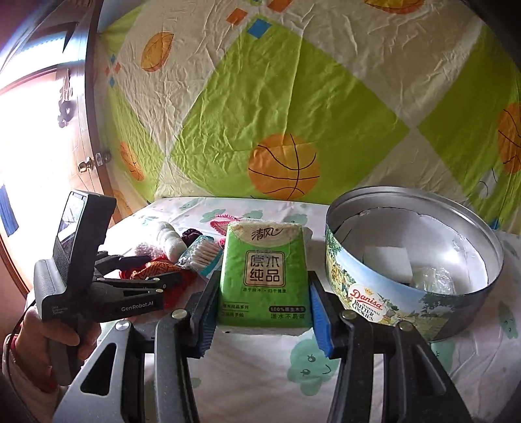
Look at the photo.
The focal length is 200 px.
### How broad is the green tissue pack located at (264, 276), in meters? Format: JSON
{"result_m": 0.047}

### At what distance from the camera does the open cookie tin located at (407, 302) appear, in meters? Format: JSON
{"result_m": 0.119}

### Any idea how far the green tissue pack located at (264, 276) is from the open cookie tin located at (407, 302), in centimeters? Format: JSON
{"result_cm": 12.0}

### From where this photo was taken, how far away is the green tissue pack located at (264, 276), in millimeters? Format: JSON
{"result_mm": 104}

